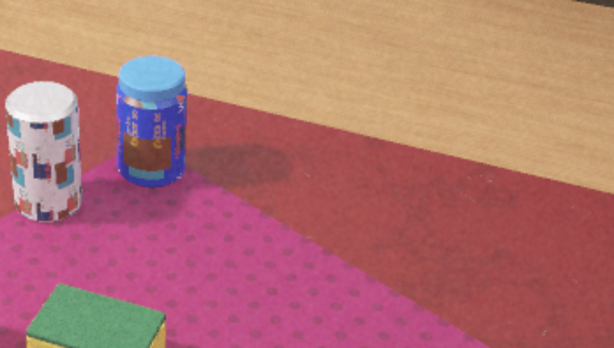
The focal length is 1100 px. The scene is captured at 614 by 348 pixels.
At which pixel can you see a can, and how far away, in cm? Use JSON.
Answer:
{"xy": [44, 151], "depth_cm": 98.3}

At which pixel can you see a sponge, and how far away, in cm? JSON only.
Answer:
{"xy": [97, 340], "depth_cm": 86.2}

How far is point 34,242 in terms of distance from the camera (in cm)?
101.0

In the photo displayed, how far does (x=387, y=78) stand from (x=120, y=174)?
1499 millimetres

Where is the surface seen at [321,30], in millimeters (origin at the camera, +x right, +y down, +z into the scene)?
(32, -341, 2690)

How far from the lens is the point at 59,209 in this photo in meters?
1.027

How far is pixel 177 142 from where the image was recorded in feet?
3.515

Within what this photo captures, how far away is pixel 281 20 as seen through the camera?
8.915 feet

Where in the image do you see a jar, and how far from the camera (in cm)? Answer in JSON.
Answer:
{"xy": [152, 121], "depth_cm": 104.1}

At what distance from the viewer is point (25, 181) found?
1005 millimetres

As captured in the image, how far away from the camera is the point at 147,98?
1.029 meters

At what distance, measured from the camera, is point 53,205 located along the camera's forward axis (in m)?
1.022

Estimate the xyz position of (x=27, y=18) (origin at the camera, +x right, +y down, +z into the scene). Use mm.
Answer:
(-677, -379, 2631)

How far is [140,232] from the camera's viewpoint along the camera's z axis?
1.038 m
